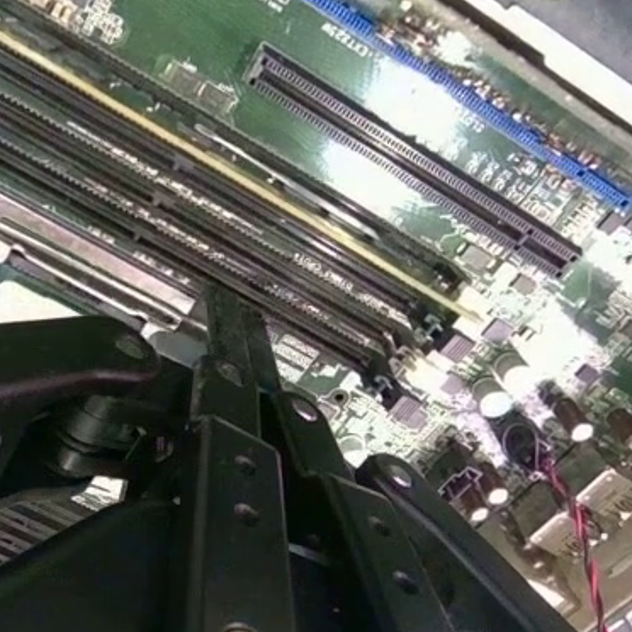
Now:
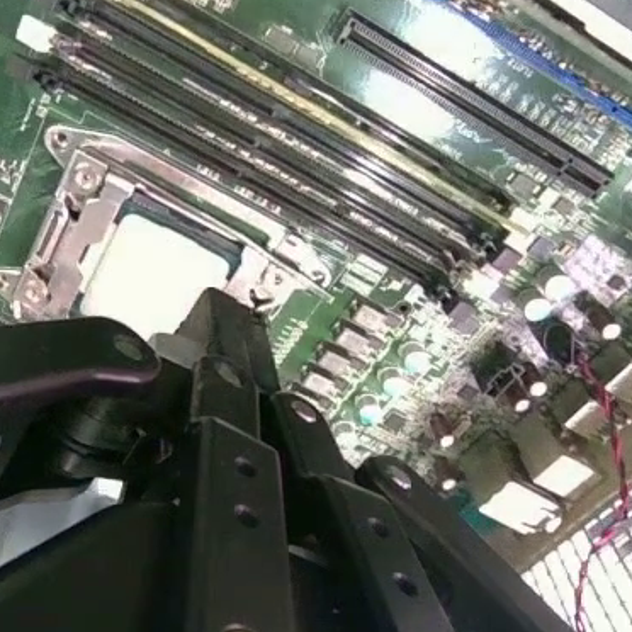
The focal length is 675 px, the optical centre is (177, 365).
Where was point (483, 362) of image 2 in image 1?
[434, 462]
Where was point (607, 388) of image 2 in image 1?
[578, 498]
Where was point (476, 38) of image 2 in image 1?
[415, 83]
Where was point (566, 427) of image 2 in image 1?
[531, 541]
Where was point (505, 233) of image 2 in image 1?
[454, 316]
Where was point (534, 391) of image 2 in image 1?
[493, 498]
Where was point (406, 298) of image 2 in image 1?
[342, 385]
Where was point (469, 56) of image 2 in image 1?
[408, 105]
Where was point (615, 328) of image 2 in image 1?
[587, 429]
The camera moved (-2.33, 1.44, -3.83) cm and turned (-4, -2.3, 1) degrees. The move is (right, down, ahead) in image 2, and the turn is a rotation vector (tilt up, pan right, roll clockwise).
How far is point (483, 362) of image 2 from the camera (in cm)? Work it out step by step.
Same point in image 1: (434, 462)
Lens distortion: small
Corrected for the turn = (434, 462) rotated by (4, 2.3, -1) degrees = (465, 411)
Parallax in y = 411 - 362 = 49 px
Pixels from centre = 411 - 365 = 46 px
Depth = (focal length · move down - pixels from centre · move ahead) / parallax = (675 · 1.44 - 46 · (-3.83)) / 49 = (972 - (-176.18)) / 49 = 1148.18 / 49 = 23.4 cm
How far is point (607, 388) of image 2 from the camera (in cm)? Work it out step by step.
Same point in image 1: (578, 498)
Lens distortion: small
Corrected for the turn = (578, 498) rotated by (4, 2.3, -1) degrees = (613, 445)
Parallax in y = 445 - 388 = 57 px
Pixels from centre = 445 - 365 = 80 px
Depth = (focal length · move down - pixels from centre · move ahead) / parallax = (675 · 1.44 - 80 · (-3.83)) / 57 = (972 - (-306.4)) / 57 = 1278.4 / 57 = 22.4 cm
